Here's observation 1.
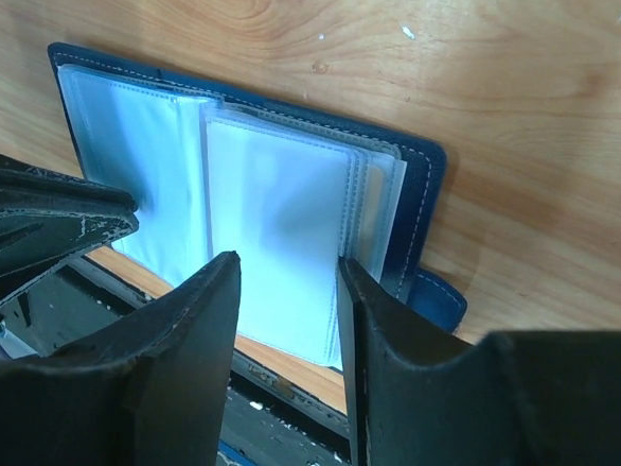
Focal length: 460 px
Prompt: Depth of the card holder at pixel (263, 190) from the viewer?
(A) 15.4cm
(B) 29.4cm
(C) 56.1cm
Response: (A)

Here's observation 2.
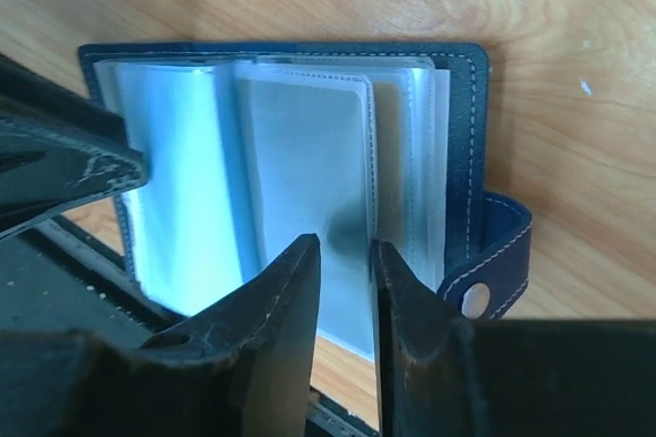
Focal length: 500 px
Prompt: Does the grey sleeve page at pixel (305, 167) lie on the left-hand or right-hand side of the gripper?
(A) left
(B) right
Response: (A)

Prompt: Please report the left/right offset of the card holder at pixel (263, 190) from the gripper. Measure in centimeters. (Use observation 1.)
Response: 0.8cm to the left

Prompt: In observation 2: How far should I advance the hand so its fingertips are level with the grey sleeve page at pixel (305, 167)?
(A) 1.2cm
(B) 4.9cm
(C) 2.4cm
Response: (C)

